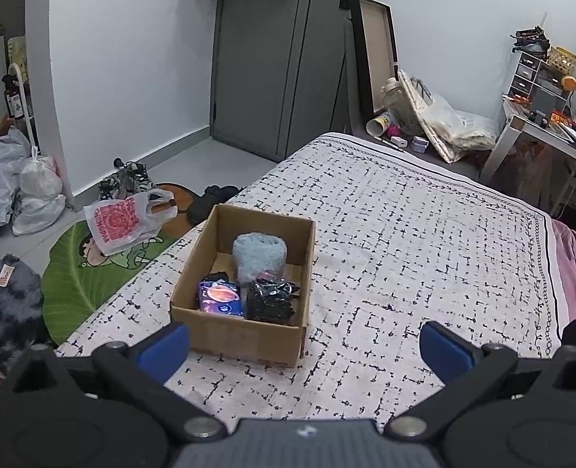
Q1. depth check: the grey door at [273, 67] beyond the green leaf rug at [89, 275]?
A1. Yes.

Q2. Next: depth of the fluffy light-blue roll at [260, 256] minus depth of pixel [135, 418]. (in mm)
A2. 420

Q3. Please tell me whether pixel [312, 123] or the brown cardboard box at [235, 332] is farther from the camera.
A3. pixel [312, 123]

Q4. What's the depth of pixel [401, 93] in this frame? (in mm)
A4. 1099

Q5. hey which is further back, the patterned bedspread at [405, 247] or the purple-blue packet at [221, 297]
A5. patterned bedspread

Q6. Is the distance from the camera to pixel [416, 217] greater than the distance to pixel [318, 23]?
A6. No.

